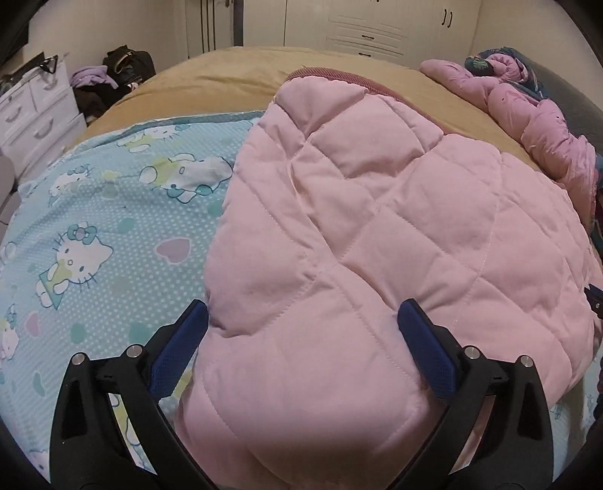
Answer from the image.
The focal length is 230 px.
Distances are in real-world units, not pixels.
**Question:** From the point at column 396, row 172, how far is the point at column 241, row 174?
**Answer:** 0.10 m

**Question:** Find the distance between the point at column 425, row 359 and the point at column 233, row 87.
**Answer:** 0.60 m

**Question:** Distance from the point at column 152, row 122 to the point at column 460, row 81?
**Answer:** 1.41 m

**Question:** The point at column 460, row 81 nearer to the lens than the point at column 461, row 288? Yes or no?
**Answer:** No

**Question:** Camera distance of the point at column 152, row 122?
**Answer:** 0.31 m

**Question:** What's the z-distance of the point at column 396, row 172 from the camera?
**Answer:** 0.14 m

